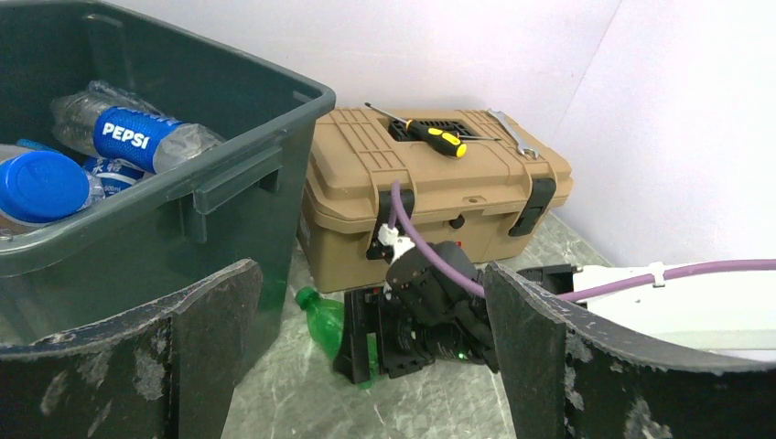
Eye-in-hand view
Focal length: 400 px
The straight-line distance between the gripper tips and the blue cap seen at (x=44, y=183) is 0.148m.
Centering the tool tip on the blue label seen at (x=130, y=132) calls for a sideways translation of 0.237m to the left.
Horizontally, the green bottle is offset from the gripper to the left.
The left/right displacement of the bin seen at (x=206, y=217) relative to the tool tip is 0.111m to the left.
